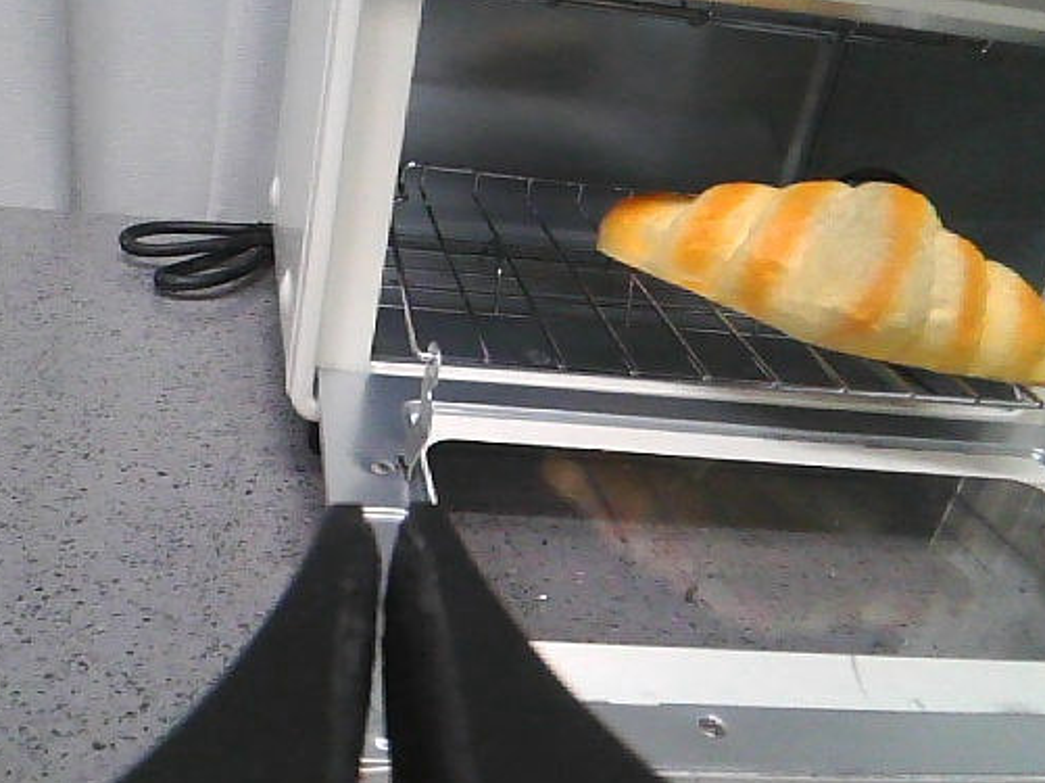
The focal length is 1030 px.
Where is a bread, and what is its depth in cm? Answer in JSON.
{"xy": [854, 270], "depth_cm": 32.5}
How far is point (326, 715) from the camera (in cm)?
7.2
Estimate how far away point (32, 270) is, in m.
0.506
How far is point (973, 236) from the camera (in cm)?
45.4
